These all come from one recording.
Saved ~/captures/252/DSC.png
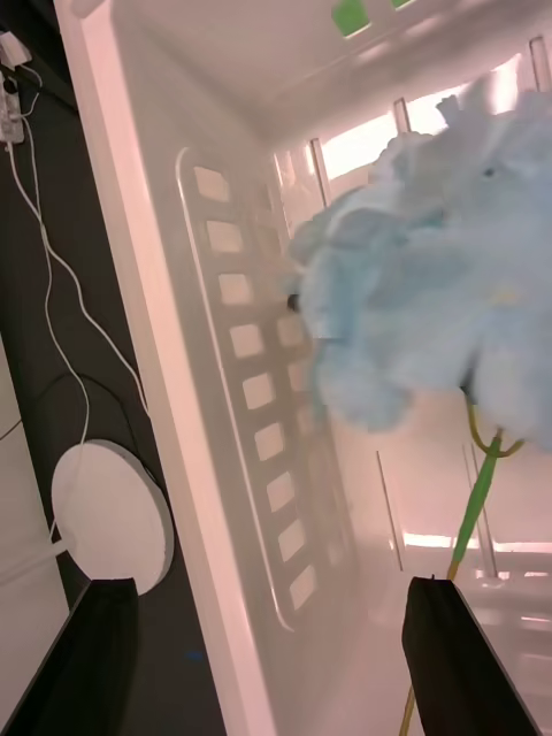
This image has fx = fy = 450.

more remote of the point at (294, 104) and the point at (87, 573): the point at (87, 573)
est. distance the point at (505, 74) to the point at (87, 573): 20 inches
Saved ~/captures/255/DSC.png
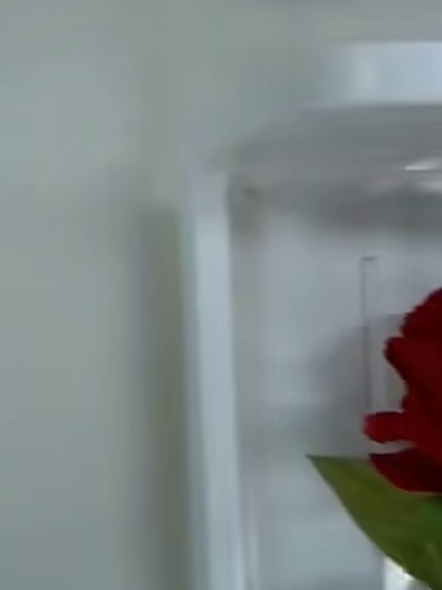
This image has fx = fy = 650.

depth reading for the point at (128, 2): 10 inches
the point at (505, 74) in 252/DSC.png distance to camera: 8 inches
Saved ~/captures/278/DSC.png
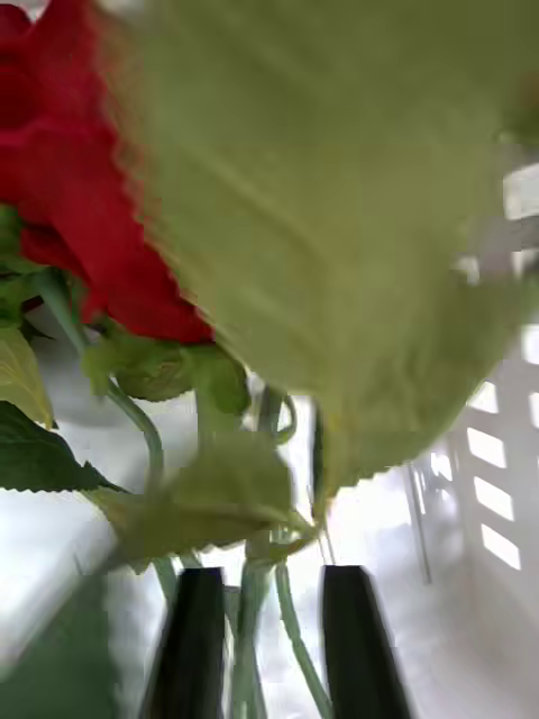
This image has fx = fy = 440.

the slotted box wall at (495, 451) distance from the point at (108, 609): 7 inches
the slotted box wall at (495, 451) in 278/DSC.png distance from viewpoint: 7 inches
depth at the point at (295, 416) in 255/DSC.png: 10 inches
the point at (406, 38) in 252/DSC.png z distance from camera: 9 inches
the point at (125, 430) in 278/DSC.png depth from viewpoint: 8 inches
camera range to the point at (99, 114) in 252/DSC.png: 7 inches
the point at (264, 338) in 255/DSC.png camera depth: 10 inches
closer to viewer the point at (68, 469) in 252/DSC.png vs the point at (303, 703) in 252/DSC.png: the point at (303, 703) in 252/DSC.png
